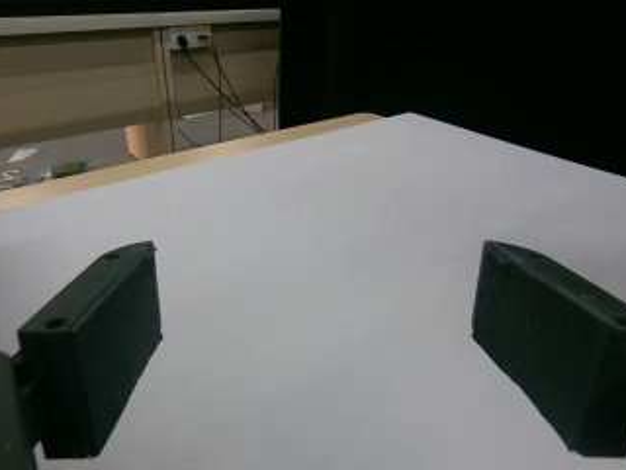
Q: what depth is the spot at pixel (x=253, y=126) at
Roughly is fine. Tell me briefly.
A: Close to 2.0 m.
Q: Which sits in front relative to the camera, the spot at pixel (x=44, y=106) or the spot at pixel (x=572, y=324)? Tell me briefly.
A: The spot at pixel (x=572, y=324) is closest.
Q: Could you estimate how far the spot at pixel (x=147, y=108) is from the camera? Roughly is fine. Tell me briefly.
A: Close to 1.6 m.
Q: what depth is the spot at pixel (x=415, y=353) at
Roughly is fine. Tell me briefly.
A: 0.3 m, roughly.
